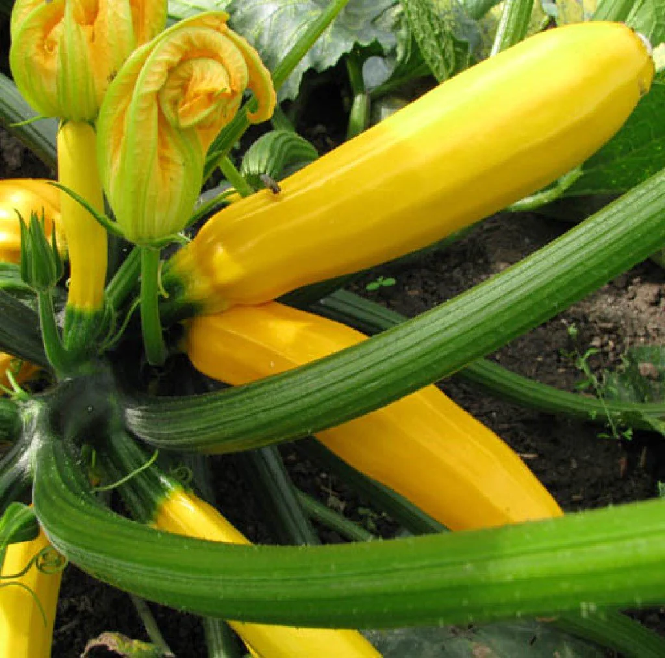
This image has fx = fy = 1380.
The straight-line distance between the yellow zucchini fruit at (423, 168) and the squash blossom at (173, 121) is 0.123 metres.
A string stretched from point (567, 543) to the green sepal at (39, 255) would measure 0.232 metres.
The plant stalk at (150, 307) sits 0.561 metres from the camera.
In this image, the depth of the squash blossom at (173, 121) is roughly 0.484 metres.
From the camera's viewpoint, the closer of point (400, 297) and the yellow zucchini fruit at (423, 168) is the yellow zucchini fruit at (423, 168).
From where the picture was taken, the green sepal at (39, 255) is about 0.513 metres away.
